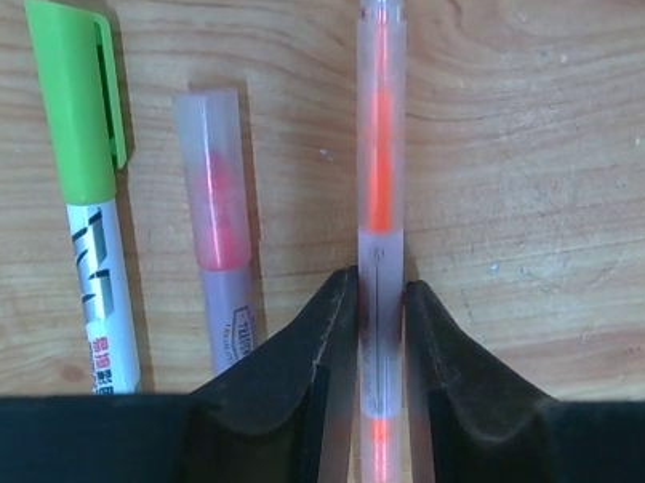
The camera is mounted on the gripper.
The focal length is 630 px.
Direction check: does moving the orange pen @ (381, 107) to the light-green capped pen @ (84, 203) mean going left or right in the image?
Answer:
Left.
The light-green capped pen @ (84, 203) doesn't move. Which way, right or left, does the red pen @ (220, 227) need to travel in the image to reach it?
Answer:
Left.
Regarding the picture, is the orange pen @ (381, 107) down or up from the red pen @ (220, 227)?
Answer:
Up.
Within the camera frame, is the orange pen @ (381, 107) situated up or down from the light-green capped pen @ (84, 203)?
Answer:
Up.
